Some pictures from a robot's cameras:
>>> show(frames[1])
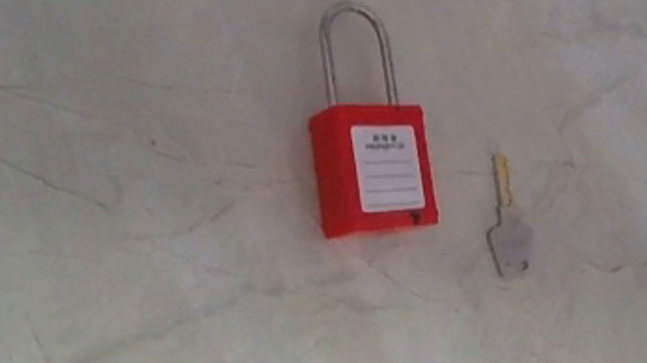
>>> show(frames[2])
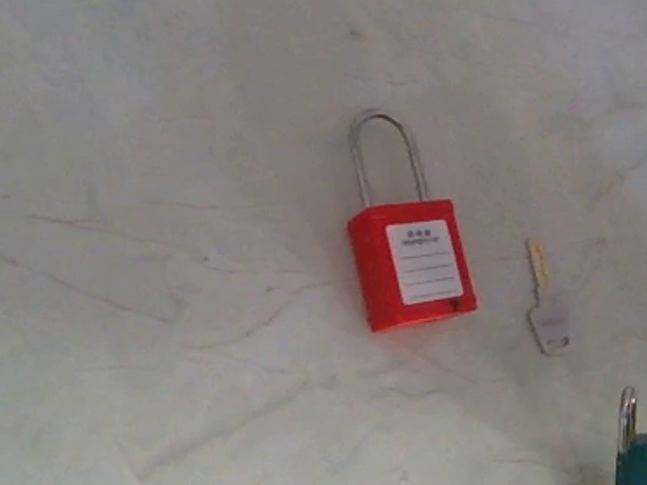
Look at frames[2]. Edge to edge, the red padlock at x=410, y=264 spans 0.041 meters.
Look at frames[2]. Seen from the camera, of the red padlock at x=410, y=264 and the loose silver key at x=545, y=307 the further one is the loose silver key.
